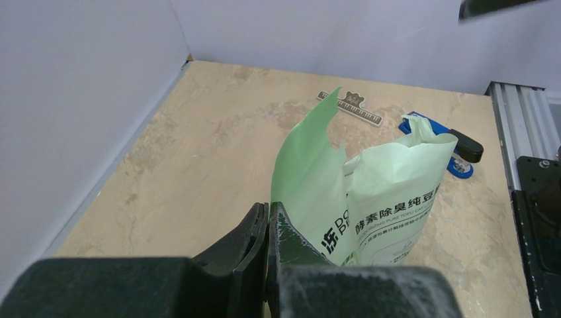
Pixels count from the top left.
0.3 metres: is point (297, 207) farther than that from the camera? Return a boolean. false
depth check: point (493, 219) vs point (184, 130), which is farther point (184, 130)
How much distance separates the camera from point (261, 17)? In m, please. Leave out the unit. 0.635
